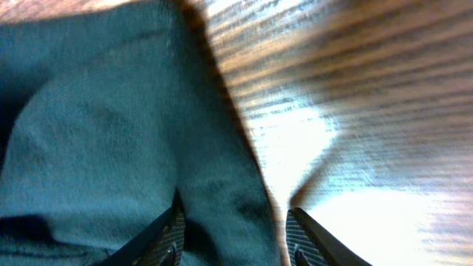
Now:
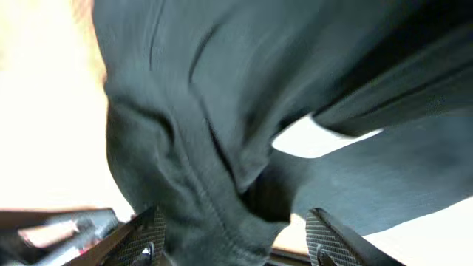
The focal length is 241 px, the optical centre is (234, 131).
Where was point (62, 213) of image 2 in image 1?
moved
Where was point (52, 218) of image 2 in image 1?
moved
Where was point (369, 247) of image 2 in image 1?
on the gripper
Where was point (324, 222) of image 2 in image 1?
on the gripper
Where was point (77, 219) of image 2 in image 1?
moved
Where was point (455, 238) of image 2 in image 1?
out of view
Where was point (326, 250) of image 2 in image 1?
on the gripper
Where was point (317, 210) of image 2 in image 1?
on the gripper
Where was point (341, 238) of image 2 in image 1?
on the gripper
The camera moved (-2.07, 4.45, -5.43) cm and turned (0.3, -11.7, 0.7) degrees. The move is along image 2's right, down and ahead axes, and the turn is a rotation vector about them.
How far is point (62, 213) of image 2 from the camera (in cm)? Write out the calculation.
In image 1: it moved, so can't triangulate
Depth ~ 15.7 cm
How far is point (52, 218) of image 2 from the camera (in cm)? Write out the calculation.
In image 1: it moved, so can't triangulate
Depth ~ 15.3 cm
